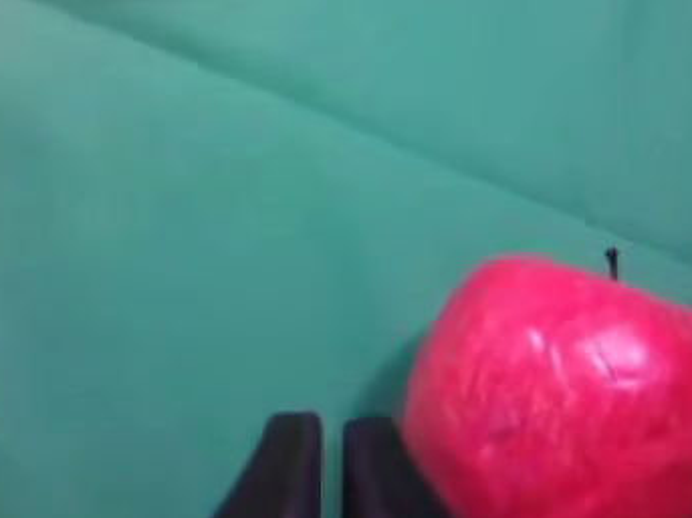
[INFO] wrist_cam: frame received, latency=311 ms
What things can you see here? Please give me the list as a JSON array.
["red apple-like object with a dark stem", "green surface", "two dark gripper tips"]
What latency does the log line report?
The log line reports a latency of 311 ms.
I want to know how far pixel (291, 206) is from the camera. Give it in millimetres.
310 mm, roughly.
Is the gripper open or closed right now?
Nearly closed, with a small gap.
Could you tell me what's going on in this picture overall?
A shiny, pinkish-red apple-like object with a short dark stem sits at the lower right on a green surface. Two dark gripper tips poke in from the bottom edge, and a crease or seam runs diagonally across the green background.
